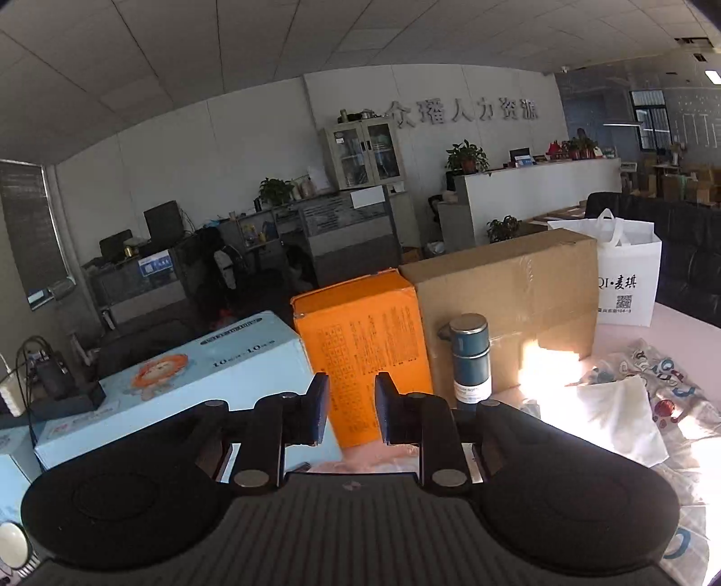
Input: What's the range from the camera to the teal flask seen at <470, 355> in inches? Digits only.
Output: 19.7
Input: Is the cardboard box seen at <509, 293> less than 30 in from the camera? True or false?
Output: true
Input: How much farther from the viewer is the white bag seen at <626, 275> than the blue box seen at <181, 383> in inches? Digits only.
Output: 6.1
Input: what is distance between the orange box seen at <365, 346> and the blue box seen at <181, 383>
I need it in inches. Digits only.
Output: 11.5
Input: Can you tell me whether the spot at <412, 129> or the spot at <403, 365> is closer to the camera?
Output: spot at <403, 365>
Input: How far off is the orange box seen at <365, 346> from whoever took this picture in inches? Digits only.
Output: 21.3
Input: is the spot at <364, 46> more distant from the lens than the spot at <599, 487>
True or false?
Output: true
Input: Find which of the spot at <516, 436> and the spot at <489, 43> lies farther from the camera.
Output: spot at <489, 43>
